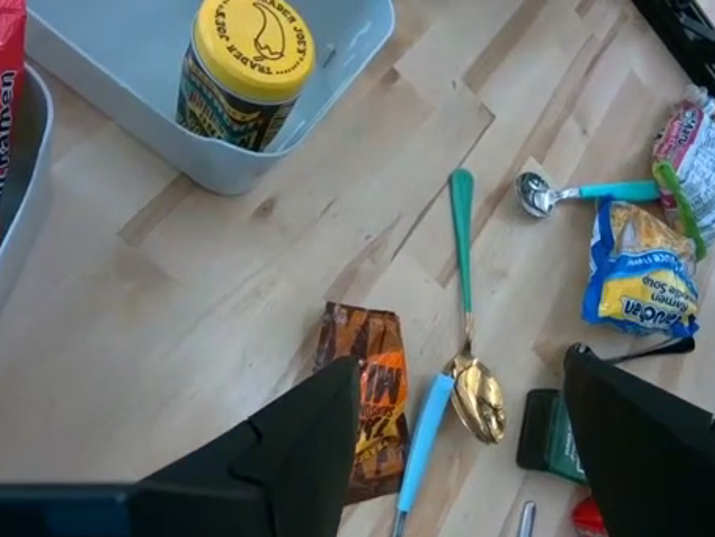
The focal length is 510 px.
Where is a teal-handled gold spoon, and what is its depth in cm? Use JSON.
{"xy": [475, 399], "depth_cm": 33.6}
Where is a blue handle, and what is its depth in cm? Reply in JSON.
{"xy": [435, 407], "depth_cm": 32.8}
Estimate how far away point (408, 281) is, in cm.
35.3
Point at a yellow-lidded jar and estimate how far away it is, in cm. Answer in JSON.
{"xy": [250, 54], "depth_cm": 20.6}
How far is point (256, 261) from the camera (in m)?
0.304
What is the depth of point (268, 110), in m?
0.225
